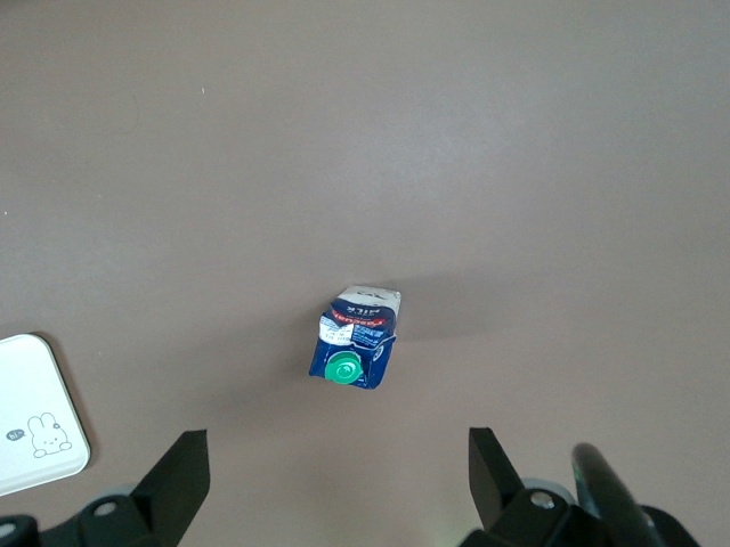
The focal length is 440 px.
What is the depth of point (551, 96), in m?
0.574
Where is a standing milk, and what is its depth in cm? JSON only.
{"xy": [356, 339], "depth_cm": 41.7}
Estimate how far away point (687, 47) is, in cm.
56.3
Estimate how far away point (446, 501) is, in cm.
65.0
